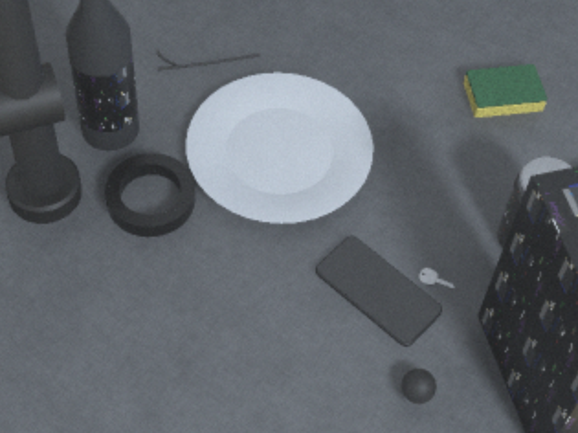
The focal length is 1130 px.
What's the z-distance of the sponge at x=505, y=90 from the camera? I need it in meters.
1.51 m

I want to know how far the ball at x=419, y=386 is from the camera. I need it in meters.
1.26 m

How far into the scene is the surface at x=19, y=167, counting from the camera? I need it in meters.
1.34 m

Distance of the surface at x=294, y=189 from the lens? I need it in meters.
1.44 m

